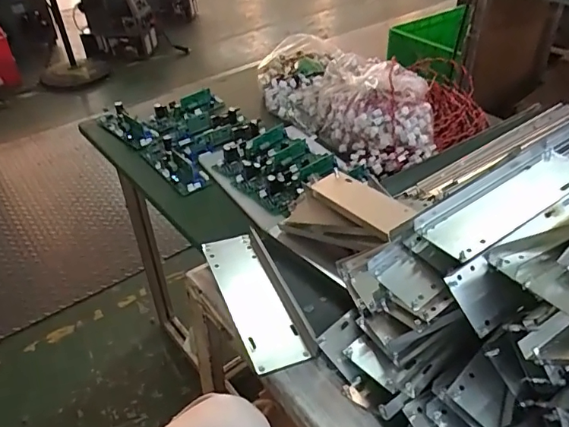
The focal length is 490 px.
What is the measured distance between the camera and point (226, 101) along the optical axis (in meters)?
1.259

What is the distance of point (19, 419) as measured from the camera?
1.284 m

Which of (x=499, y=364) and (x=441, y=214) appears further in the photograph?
(x=441, y=214)

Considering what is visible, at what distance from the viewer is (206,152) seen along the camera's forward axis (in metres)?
0.948

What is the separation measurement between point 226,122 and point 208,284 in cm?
51.0

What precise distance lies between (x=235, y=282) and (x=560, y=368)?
13.50 inches

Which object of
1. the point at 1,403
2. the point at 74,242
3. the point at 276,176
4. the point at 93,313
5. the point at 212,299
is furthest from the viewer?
the point at 74,242

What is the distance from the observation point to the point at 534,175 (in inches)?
20.11

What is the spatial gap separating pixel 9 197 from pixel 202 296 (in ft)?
6.035

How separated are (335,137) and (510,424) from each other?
652 millimetres

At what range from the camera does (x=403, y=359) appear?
17.77 inches

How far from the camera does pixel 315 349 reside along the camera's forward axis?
0.489m

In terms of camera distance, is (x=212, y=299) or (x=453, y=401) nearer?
(x=453, y=401)

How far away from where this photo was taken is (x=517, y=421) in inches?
16.06

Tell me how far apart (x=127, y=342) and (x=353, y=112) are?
0.981 meters

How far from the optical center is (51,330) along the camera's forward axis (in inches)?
59.24

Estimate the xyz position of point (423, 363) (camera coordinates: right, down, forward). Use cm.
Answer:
(12.9, 13.9, 45.6)

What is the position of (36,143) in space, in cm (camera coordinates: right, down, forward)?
(-118.0, -33.4, 232.9)

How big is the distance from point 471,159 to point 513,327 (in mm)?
414

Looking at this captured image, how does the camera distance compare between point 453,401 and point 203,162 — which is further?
point 203,162

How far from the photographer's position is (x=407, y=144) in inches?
34.60

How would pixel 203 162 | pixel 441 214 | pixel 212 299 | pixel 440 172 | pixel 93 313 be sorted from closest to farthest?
pixel 441 214
pixel 212 299
pixel 440 172
pixel 203 162
pixel 93 313

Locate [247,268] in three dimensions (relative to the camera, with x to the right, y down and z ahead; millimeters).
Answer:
(-45, 66, 591)
